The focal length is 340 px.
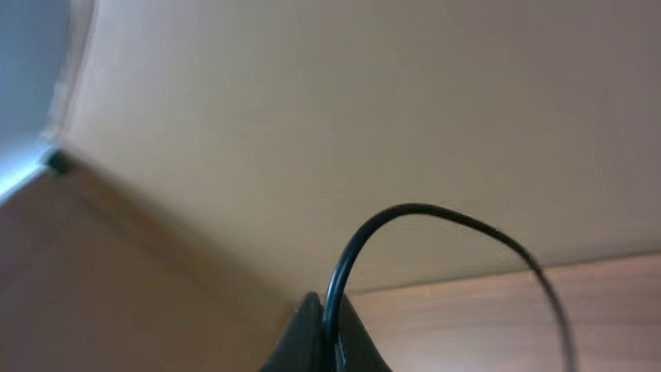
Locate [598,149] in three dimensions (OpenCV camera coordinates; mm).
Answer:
(311, -41, 379)

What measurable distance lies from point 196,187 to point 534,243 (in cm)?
66.4

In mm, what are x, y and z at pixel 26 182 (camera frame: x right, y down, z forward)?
(-691, -6, 762)

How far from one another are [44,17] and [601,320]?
0.92 metres

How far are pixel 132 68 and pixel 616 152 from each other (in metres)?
0.68

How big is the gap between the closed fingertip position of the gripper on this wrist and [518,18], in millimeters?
348

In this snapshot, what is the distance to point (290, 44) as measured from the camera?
42.1 cm

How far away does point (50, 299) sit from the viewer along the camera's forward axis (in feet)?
2.37

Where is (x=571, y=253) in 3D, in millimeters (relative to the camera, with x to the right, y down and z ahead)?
(372, 104, 505)

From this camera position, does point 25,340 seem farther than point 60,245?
No

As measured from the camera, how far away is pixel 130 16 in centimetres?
46.8

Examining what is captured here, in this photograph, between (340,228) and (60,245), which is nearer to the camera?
(340,228)

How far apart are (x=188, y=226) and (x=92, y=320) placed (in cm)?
29.6

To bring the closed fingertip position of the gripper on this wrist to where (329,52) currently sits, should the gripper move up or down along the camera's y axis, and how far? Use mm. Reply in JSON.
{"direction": "up", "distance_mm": 198}

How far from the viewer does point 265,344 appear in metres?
0.97

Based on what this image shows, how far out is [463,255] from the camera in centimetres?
60.3

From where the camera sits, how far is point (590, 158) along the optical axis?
0.39 metres

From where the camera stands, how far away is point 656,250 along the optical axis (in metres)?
0.45

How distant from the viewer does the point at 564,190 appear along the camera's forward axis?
43.4 cm

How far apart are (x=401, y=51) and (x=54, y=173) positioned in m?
0.86

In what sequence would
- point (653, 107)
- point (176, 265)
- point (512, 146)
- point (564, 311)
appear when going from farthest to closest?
point (176, 265) → point (564, 311) → point (512, 146) → point (653, 107)

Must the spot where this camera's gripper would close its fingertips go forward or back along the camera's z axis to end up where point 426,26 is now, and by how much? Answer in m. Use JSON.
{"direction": "forward", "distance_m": 0.257}

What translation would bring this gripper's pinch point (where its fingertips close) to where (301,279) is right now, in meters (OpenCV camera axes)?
(-0.071, 0.222, 0.816)

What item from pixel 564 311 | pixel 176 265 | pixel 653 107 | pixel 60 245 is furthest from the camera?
pixel 176 265

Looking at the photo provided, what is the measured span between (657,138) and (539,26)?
18.2cm

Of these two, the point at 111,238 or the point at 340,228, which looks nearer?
the point at 340,228

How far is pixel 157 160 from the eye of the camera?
2.370ft
